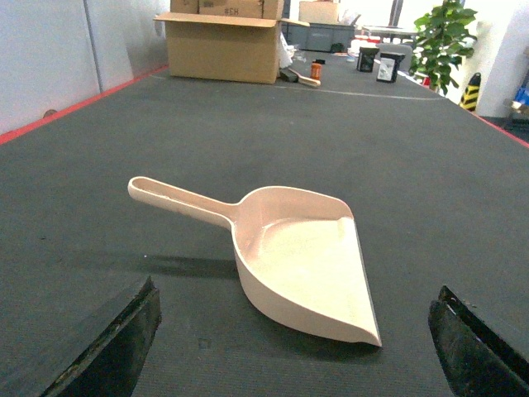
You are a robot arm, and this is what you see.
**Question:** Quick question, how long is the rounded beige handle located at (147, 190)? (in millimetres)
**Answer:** approximately 126 millimetres

